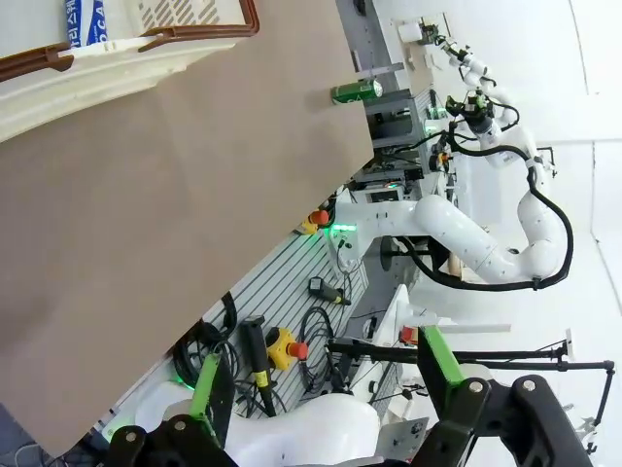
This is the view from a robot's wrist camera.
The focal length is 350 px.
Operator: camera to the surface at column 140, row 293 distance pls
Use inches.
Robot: 17.1 in
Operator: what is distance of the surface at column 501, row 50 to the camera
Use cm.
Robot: 345.6 cm
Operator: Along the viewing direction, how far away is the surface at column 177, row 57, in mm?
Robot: 313 mm
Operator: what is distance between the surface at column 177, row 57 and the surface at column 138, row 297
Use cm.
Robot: 30.8 cm
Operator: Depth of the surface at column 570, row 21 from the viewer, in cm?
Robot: 270.2 cm
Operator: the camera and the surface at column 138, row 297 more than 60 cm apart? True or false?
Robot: false
